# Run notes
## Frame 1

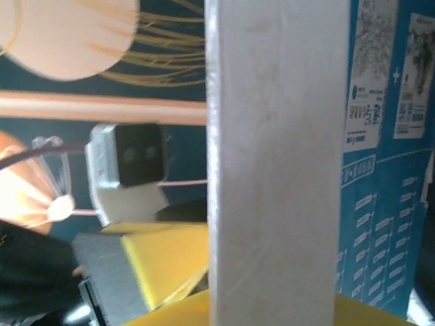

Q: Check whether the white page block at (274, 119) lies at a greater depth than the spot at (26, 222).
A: No
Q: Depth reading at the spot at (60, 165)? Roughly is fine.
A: Its depth is about 73 centimeters.
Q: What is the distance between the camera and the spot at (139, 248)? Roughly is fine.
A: Roughly 17 centimeters from the viewpoint.
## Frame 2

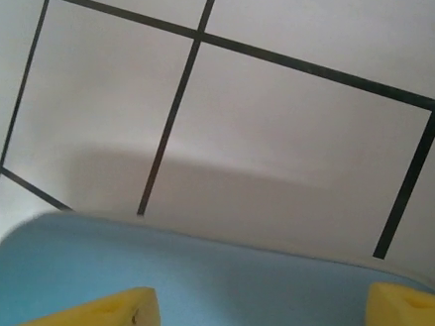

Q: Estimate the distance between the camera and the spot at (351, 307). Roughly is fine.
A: Maybe 11 centimeters.
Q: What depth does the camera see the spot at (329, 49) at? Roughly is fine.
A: Roughly 14 centimeters.
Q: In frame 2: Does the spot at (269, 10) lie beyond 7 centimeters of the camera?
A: Yes
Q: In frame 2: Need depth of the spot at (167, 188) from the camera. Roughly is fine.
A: Depth: 17 centimeters.
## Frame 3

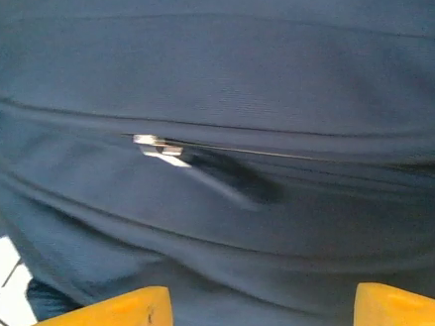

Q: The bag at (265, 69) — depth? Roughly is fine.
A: I'd say 12 centimeters.
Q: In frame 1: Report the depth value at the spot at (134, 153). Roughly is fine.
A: Maybe 25 centimeters.
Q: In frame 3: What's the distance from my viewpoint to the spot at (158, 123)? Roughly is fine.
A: The depth is 13 centimeters.
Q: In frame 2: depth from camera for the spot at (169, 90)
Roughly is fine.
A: Around 17 centimeters.
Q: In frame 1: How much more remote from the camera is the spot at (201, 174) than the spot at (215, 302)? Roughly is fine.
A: Close to 71 centimeters.
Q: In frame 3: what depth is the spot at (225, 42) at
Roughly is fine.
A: Roughly 13 centimeters.
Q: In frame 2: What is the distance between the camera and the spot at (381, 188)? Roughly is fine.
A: Close to 13 centimeters.
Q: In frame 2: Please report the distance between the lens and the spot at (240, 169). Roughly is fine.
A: It's 16 centimeters away.
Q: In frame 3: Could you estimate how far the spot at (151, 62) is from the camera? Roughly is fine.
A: It's 14 centimeters away.
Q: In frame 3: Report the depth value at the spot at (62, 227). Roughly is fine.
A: Maybe 19 centimeters.
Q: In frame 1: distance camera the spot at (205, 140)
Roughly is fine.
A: Roughly 75 centimeters from the viewpoint.
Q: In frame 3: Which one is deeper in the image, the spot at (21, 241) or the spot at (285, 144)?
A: It would be the spot at (21, 241).
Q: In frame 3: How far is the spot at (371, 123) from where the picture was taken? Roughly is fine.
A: Maybe 11 centimeters.
